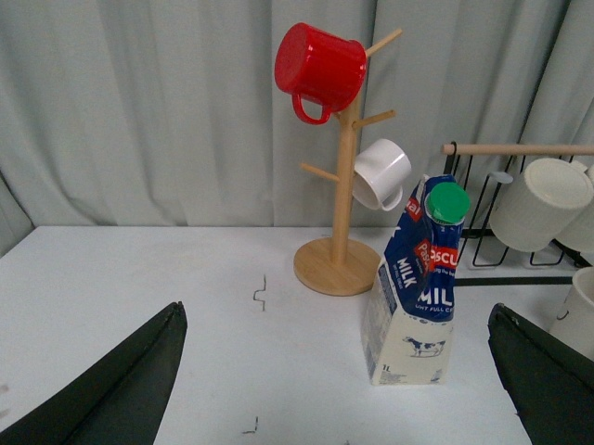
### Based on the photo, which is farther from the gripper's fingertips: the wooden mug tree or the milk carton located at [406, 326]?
the wooden mug tree

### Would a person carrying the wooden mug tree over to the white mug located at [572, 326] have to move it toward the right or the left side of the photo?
right

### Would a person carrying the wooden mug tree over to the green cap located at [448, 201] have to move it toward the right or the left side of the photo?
right

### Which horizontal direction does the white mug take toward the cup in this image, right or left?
left

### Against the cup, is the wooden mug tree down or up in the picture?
down

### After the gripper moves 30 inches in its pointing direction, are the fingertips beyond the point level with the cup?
yes

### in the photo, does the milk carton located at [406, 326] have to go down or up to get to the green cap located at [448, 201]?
up

